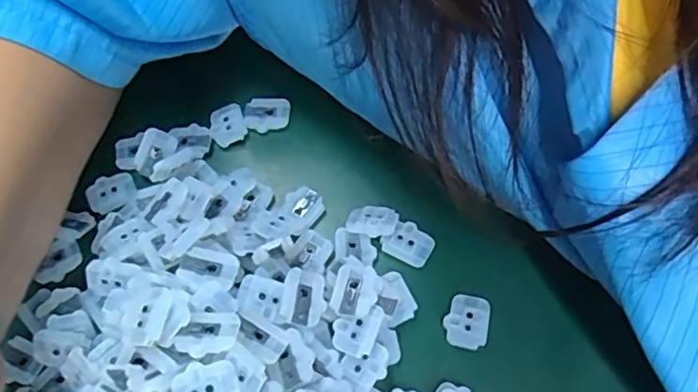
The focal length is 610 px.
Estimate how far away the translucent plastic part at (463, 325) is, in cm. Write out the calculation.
Opposite edges: (466, 294), (466, 349)
Physical span ≈ 2.2 cm
Span in the image = 349 - 294 = 55 px
Distance = focal length · physical span / span in the image = 610 · 2.2 / 55 = 24.4 cm
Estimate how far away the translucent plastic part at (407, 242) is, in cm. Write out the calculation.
Opposite edges: (381, 236), (427, 260)
Physical span ≈ 2.2 cm
Span in the image = √((427 - 381)² + (260 - 236)²) = 52 px
Distance = focal length · physical span / span in the image = 610 · 2.2 / 52 = 25.8 cm
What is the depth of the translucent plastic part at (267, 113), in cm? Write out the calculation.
Opposite edges: (243, 114), (290, 114)
Physical span ≈ 2.3 cm
Span in the image = 290 - 243 = 47 px
Distance = focal length · physical span / span in the image = 610 · 2.3 / 47 = 29.9 cm
